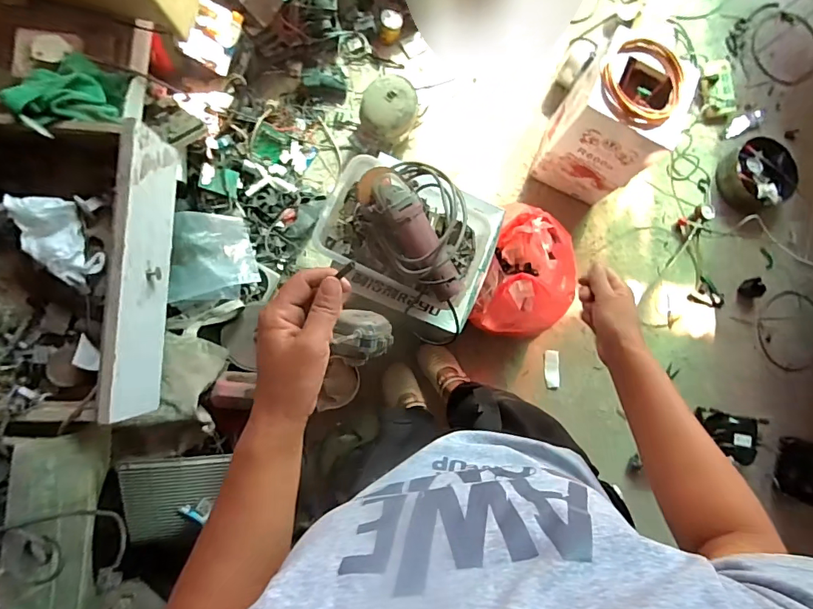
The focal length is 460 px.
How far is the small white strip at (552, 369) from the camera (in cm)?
150.9
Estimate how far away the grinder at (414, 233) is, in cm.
85.4
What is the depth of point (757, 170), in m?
1.558
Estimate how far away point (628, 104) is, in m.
1.115
